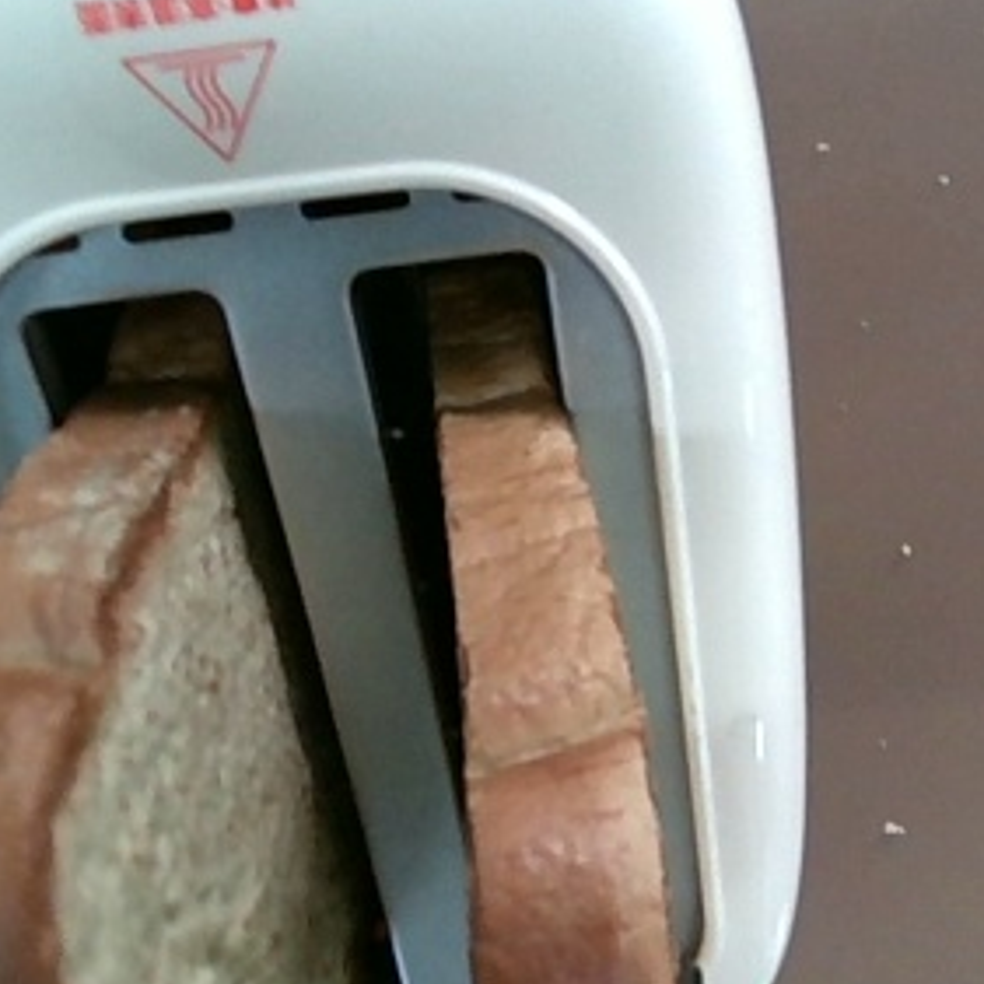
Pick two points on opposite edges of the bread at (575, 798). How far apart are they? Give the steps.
Physical span ≈ 1.8 cm
Opposite edges: (467, 808), (648, 793)
Apparent span = √((648 − 467)² + (808 − 793)²) = 182 px
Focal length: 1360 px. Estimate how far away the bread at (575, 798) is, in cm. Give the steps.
Depth = focal length × physical span ÷ apparent span = 1360 × 1.8 ÷ 182 = 13.5 cm
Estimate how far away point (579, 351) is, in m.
0.179
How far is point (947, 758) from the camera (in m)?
0.423
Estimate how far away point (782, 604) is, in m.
0.205
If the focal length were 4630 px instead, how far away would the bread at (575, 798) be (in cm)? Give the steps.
Depth = focal length × physical span ÷ apparent span = 4630 × 1.8 ÷ 182 = 45.8 cm
